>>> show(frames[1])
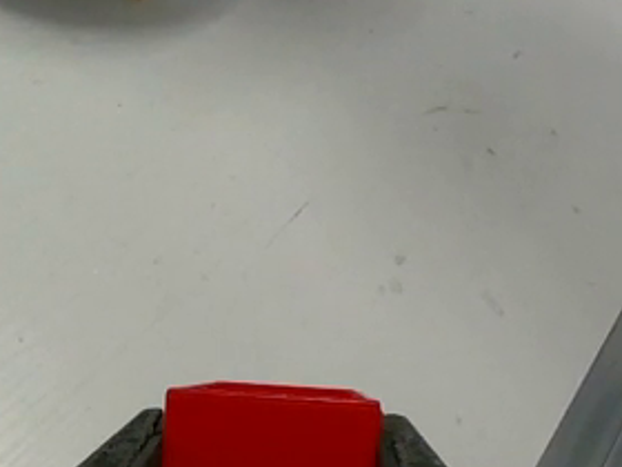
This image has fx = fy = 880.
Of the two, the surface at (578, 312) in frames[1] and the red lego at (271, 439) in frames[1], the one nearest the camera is the red lego at (271, 439) in frames[1].
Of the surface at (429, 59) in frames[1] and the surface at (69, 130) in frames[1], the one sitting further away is the surface at (429, 59) in frames[1].
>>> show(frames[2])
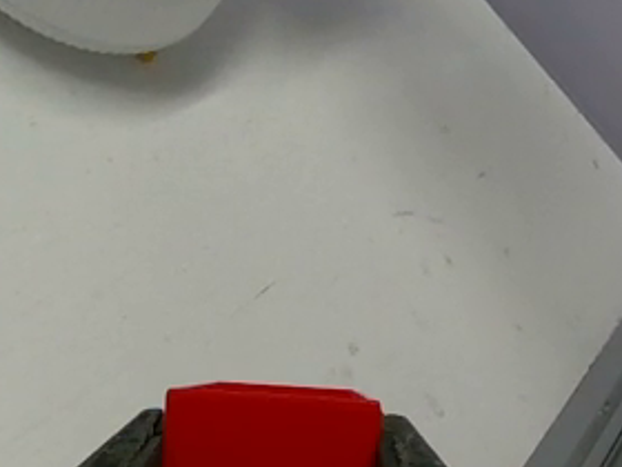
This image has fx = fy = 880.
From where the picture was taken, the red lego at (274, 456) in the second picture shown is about 12.5 cm away.
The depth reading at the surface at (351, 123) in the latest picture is 51.4 cm.
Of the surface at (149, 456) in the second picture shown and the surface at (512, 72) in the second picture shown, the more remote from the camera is the surface at (512, 72) in the second picture shown.
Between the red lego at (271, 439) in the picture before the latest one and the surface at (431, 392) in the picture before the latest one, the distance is 26.6 cm.
